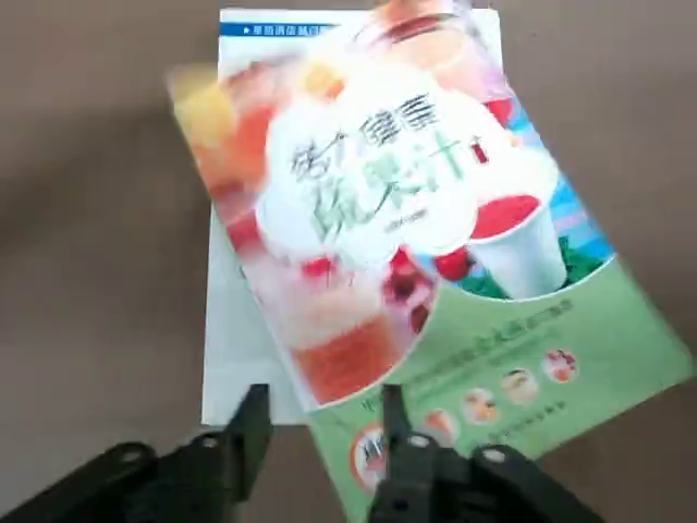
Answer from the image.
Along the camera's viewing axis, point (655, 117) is 0.30m out.
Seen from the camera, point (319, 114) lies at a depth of 0.25m.
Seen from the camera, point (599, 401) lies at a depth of 0.21m.
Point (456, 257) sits 0.23m from the camera.
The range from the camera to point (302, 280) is 0.23m.
